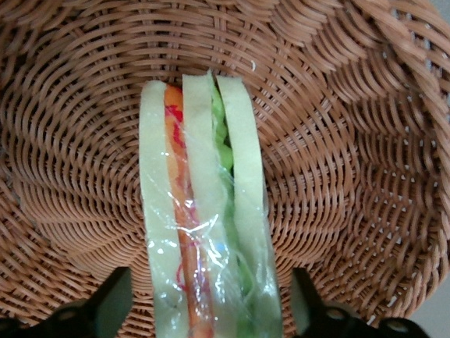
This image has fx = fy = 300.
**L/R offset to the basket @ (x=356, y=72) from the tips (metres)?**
From here, 0.06 m right.

